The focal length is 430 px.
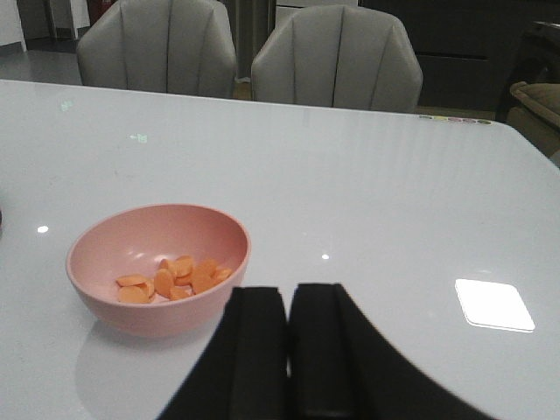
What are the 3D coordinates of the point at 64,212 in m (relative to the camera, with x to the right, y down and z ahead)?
(-0.234, 0.013, 0.476)

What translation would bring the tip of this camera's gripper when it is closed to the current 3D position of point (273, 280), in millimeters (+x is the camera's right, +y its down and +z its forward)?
(-7, 41, 273)

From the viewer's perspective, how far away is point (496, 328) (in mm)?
355

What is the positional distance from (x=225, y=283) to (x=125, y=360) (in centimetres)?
9.4

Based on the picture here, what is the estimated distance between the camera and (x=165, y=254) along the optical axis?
15.35 inches

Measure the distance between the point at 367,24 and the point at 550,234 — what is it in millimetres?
922

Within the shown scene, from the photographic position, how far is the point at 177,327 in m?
0.294

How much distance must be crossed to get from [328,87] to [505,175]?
753mm

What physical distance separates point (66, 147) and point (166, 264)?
0.365m

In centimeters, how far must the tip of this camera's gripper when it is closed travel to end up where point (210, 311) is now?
19.5

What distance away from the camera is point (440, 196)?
22.03 inches

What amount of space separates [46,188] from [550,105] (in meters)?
1.412

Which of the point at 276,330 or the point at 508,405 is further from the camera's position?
the point at 508,405

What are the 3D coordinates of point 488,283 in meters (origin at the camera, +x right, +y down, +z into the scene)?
(0.198, 0.078, 0.407)

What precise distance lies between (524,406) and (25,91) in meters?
0.961

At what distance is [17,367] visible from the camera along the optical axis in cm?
29.8

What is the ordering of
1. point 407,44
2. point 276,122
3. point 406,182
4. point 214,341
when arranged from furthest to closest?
point 407,44 > point 276,122 > point 406,182 > point 214,341

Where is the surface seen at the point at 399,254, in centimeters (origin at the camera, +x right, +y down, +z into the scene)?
(12.4, 5.5, 43.9)

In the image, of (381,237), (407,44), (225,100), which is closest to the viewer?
(381,237)

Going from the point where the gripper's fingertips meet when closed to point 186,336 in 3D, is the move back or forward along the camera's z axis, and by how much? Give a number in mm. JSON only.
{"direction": "forward", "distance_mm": 212}

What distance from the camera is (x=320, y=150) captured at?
685 mm

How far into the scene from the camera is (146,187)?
1.772 feet

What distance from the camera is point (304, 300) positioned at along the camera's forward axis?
100 millimetres

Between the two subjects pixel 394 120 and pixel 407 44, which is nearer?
pixel 394 120

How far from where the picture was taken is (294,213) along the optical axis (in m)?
0.501

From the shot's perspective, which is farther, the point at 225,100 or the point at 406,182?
the point at 225,100

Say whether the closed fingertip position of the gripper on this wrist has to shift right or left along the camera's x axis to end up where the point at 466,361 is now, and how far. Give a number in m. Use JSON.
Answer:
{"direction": "right", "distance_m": 0.138}
